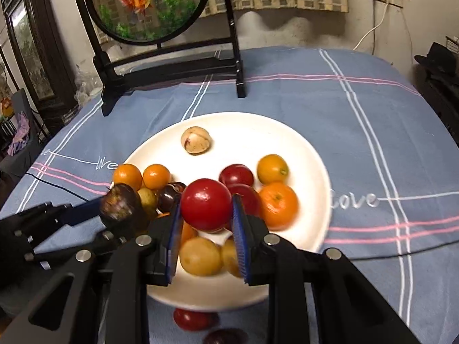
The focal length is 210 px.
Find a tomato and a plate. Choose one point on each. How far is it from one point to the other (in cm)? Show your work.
Tomato: at (206, 200), depth ~ 10.6 cm
Plate: at (243, 137), depth ~ 28.3 cm
Difference across the image ~ 6.5 cm
Depth difference = 28.3 - 10.6 = 17.7 cm
Total distance = sqrt(difference across the image**2 + depth difference**2) = sqrt(6.5**2 + 17.7**2) = 18.9 cm
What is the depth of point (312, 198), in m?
0.19
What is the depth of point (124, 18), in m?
0.37
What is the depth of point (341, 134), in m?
0.26
